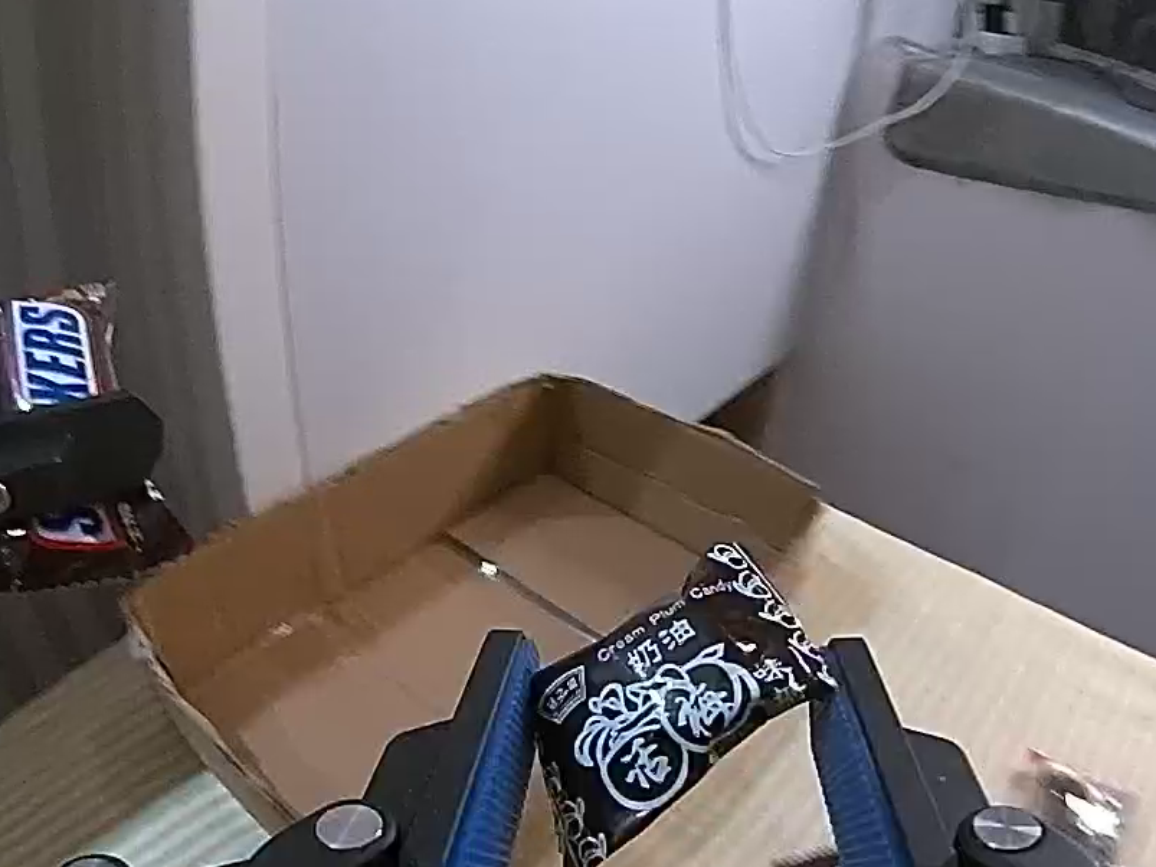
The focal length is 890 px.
Next: overall length of the black plum candy packet at (641,715). Roughly is fine. Say it as you would aloud.
Four centimetres.

From where the camera stands, is the black plum candy packet at (641,715) or the box at (553,506) closer?
The black plum candy packet.

